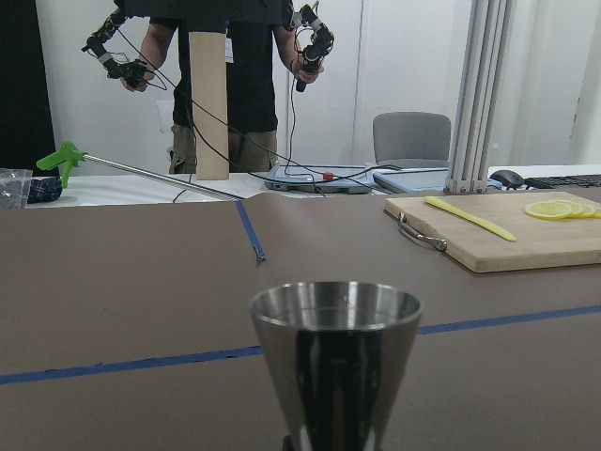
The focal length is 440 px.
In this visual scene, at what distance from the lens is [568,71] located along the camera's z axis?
234.4 centimetres

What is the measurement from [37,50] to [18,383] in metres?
2.307

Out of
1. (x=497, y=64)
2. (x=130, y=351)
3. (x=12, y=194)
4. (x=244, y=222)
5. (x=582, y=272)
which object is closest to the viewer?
(x=130, y=351)

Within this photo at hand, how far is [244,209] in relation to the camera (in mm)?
650

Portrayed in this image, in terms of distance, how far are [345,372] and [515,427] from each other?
154mm

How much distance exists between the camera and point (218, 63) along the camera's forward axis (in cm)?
118.5

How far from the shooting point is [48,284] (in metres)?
0.407

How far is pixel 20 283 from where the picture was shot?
16.04 inches

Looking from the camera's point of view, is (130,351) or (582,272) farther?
(582,272)

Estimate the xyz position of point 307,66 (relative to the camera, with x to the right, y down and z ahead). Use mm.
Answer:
(20, -510, 1378)

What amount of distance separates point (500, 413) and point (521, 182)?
1.180m

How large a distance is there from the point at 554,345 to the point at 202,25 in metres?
1.122

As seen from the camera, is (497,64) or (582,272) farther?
(497,64)

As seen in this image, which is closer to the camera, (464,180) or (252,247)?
(252,247)

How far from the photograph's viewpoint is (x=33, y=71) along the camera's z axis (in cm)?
209.7

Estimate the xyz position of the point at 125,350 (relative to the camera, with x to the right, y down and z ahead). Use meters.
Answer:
(-0.126, 0.088, 0.314)

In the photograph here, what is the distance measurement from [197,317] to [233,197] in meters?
0.617

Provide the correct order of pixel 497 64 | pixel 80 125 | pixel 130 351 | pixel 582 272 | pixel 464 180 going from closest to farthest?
pixel 130 351
pixel 582 272
pixel 497 64
pixel 464 180
pixel 80 125

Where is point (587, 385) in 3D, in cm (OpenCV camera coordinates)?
(19.1, 10.5, 29.0)

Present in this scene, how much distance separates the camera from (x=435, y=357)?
12.42 inches

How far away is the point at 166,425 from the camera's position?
0.249 m

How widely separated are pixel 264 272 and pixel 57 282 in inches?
7.68

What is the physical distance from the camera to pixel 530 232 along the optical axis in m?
0.529
